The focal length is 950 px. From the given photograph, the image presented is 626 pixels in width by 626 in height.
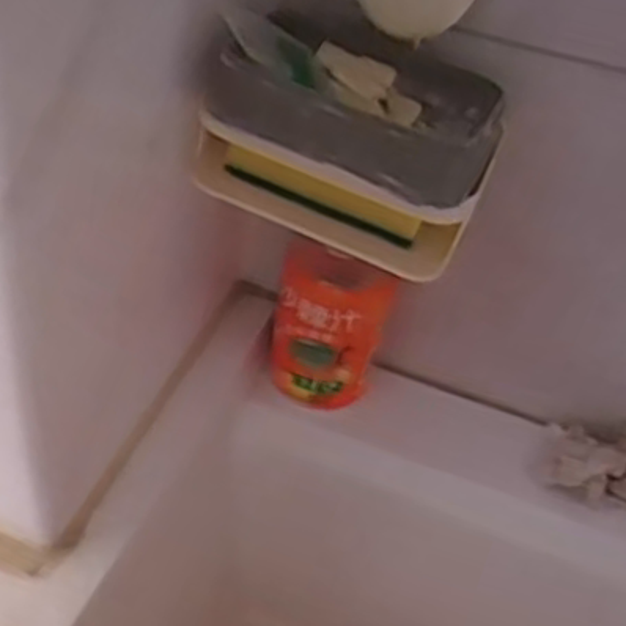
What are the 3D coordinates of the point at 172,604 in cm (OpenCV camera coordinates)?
(-9.9, 20.5, 66.0)

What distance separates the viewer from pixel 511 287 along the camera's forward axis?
1.793 feet

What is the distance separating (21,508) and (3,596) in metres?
0.043

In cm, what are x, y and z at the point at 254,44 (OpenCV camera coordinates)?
(-2.6, -11.6, 41.4)

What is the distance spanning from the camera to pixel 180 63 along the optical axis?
0.433 metres

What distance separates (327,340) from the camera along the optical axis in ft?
1.756

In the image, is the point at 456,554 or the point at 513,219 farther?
the point at 456,554

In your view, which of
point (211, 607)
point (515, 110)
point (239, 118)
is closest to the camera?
point (239, 118)

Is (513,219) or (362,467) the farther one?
(362,467)

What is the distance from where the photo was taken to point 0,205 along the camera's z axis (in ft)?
1.048

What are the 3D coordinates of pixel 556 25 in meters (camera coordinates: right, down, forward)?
(0.106, -0.127, 0.442)

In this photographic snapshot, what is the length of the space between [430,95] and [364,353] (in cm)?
15.5

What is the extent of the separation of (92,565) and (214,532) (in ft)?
0.690

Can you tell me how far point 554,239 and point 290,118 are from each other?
7.25 inches

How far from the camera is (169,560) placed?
661 millimetres

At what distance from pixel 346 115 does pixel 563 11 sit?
117 millimetres

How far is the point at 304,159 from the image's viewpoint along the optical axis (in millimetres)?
420

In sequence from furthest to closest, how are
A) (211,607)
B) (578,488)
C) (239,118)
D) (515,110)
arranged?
1. (211,607)
2. (578,488)
3. (515,110)
4. (239,118)

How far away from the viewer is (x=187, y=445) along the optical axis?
0.632 m

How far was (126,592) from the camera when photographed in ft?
2.159

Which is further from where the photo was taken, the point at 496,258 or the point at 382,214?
the point at 496,258

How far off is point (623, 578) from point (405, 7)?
0.320 metres

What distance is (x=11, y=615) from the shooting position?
1.434 ft
